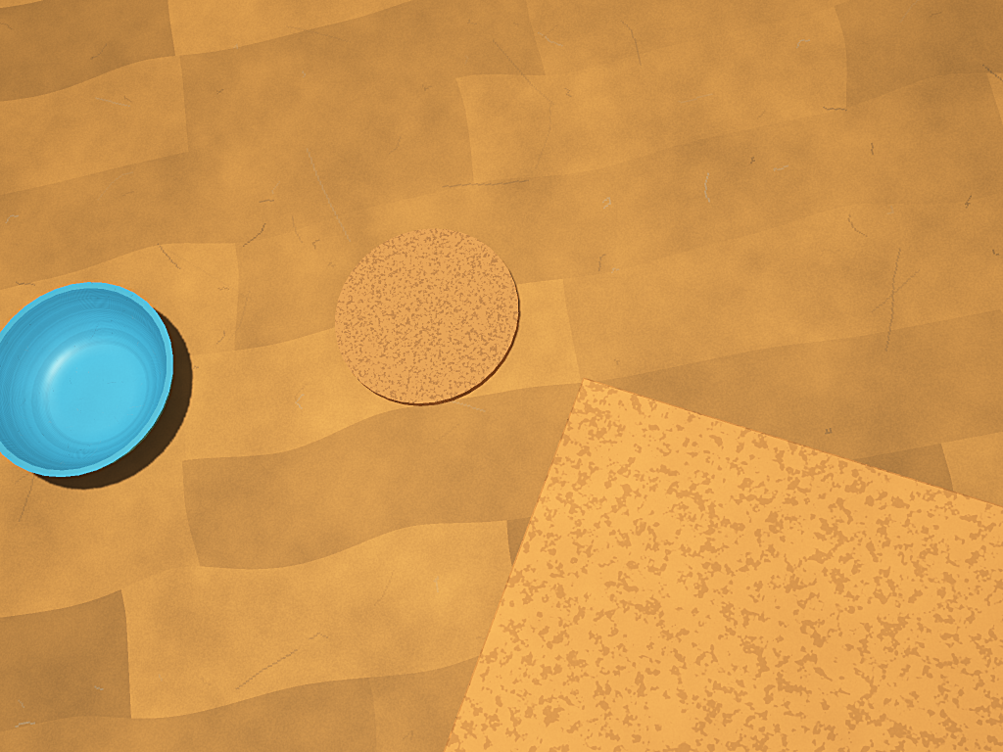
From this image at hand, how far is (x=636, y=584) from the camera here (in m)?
0.523

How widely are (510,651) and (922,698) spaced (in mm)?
155

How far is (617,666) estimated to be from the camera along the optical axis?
1.685 feet

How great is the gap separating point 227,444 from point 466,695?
0.169 metres

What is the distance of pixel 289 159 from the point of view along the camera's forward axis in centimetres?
64.9

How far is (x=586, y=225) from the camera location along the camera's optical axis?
612 mm

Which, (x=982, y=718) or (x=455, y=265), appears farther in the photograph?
(x=455, y=265)

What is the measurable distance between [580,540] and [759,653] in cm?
8.2

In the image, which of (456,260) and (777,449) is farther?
(456,260)

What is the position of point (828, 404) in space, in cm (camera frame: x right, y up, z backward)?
(13.9, -1.2, -56.6)

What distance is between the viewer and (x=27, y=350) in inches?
24.47

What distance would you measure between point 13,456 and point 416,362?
0.184 metres

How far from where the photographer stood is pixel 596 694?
0.511m

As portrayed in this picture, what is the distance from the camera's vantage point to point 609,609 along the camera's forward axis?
1.710ft

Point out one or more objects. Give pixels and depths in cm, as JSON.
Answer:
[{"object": "coaster", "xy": [427, 317], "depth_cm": 60.5}]

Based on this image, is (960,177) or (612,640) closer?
(612,640)

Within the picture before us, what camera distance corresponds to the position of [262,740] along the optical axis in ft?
1.834

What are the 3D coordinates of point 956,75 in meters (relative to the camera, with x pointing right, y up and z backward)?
(0.207, 0.136, -0.606)
